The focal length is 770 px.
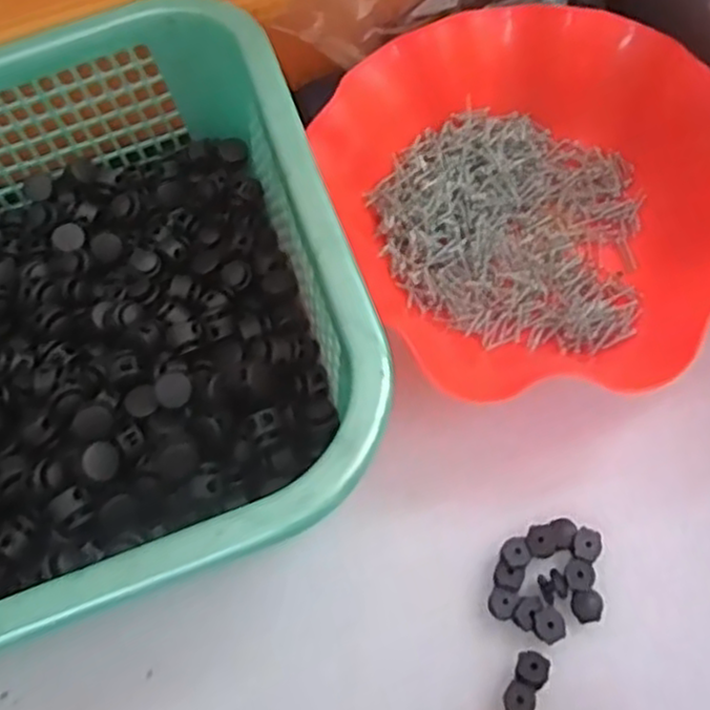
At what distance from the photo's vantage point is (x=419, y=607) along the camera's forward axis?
1.184ft

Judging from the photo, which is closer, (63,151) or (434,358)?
(434,358)

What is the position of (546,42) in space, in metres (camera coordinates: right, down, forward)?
(0.107, -0.175, 0.409)

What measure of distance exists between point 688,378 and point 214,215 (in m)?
0.27

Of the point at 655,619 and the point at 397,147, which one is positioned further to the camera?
the point at 397,147

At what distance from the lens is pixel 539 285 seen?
39.9 centimetres

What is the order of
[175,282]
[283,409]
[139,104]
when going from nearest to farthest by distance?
[283,409], [175,282], [139,104]

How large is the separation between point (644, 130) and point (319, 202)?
0.20 metres

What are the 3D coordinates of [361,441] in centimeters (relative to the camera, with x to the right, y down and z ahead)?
(0.3, 3.1, 28.5)

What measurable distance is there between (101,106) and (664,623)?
1.295ft

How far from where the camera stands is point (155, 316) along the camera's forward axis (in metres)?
0.39

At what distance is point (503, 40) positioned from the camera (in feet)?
1.35

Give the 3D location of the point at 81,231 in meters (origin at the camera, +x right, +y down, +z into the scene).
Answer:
(-0.149, -0.069, 0.428)

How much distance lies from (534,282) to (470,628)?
0.562 feet

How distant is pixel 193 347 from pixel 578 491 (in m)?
0.20

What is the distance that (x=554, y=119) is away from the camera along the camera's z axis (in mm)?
428

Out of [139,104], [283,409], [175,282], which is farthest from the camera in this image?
[139,104]

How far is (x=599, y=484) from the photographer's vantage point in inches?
14.38

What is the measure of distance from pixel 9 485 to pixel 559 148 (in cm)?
32.7

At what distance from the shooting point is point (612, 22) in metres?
0.39

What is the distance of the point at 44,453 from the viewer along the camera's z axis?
353 millimetres

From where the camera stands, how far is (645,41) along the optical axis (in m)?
0.39

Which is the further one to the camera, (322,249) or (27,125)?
(27,125)
